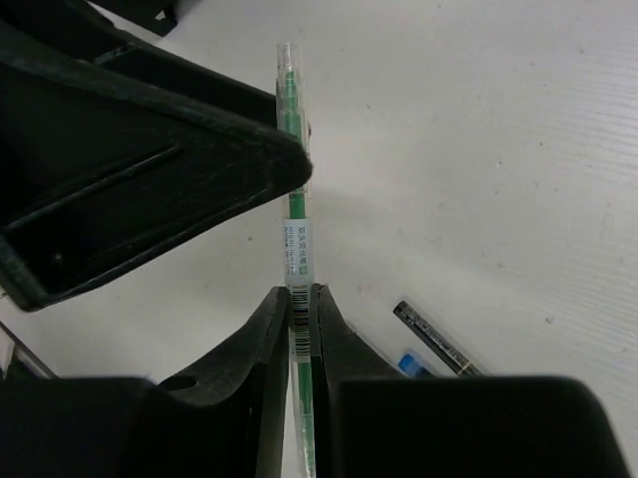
is the surface at (x=570, y=330) further away than 10 centimeters from cam
Return a boolean.

True

Quick one: the surface at (x=167, y=245) nearer the lens than the surface at (x=373, y=270)? Return a boolean.

True

Looking at this photo, what's the depth of the surface at (x=47, y=188), in centimetres? Answer in a sentence.

That's 11.7 centimeters.

Is the surface at (x=404, y=266) nearer the camera than the surface at (x=587, y=210) is? Return a boolean.

False

Tell me how far into the scene the surface at (x=102, y=138) sits, measured from the camera. Answer in centimetres. Tell me briefly.

Approximately 11.4 centimeters.

How far is the surface at (x=102, y=138) from the surface at (x=167, y=245), in centimetres? Tell me briefly.

Roughly 3.3 centimeters in a straight line.

